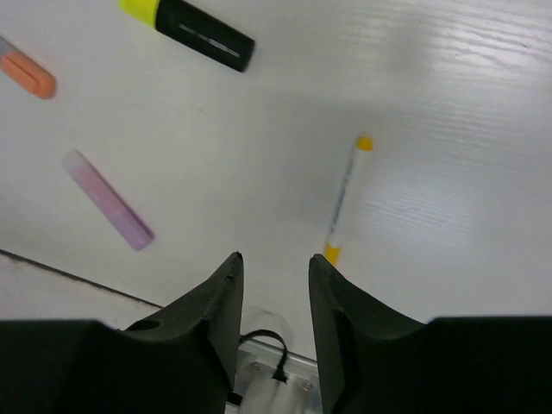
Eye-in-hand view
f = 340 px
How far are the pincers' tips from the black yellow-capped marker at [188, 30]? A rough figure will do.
roughly 18 cm
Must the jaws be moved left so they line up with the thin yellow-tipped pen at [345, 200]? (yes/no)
no
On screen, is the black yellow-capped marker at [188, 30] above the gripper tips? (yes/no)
Yes.
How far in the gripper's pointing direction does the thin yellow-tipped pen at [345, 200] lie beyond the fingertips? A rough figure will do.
10 cm along the approach axis.
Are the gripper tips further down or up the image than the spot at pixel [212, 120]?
In the image, the gripper tips appear further down.
